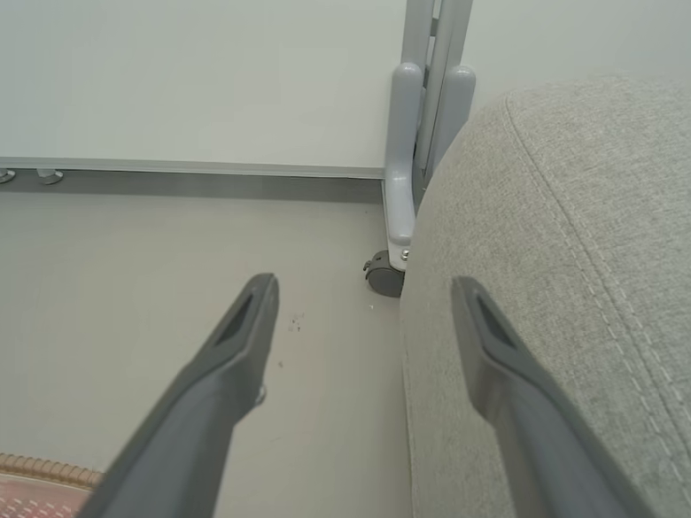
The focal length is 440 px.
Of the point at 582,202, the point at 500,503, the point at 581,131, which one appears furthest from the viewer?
the point at 581,131

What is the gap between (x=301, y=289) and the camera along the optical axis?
1.902 feet

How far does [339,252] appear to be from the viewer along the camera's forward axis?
2.071 ft

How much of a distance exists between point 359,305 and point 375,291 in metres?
0.03

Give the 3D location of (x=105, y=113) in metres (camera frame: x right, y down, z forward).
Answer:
(-0.342, -0.207, 0.609)

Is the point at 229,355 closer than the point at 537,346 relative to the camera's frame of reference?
Yes

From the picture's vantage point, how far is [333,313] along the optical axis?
55.2 cm

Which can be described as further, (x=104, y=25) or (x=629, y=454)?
(x=104, y=25)

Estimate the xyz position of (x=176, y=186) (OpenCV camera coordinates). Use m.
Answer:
(-0.290, -0.124, 0.741)

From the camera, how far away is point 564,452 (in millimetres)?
65

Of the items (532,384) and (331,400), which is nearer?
(532,384)

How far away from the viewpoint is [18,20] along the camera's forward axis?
52.3cm

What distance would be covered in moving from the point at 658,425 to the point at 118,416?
0.48 meters

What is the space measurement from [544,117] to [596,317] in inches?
5.51

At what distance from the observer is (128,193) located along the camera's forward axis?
0.72m

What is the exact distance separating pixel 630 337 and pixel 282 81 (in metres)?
0.54

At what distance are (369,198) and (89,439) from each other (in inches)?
19.77

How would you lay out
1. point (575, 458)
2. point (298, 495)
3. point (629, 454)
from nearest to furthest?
1. point (575, 458)
2. point (629, 454)
3. point (298, 495)

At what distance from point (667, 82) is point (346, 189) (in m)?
0.53

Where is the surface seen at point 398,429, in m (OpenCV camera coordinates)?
(0.054, 0.176, 0.447)

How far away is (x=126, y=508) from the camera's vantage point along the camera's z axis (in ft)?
0.18

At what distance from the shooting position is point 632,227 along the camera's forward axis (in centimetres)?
16.8

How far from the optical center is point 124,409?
1.495ft
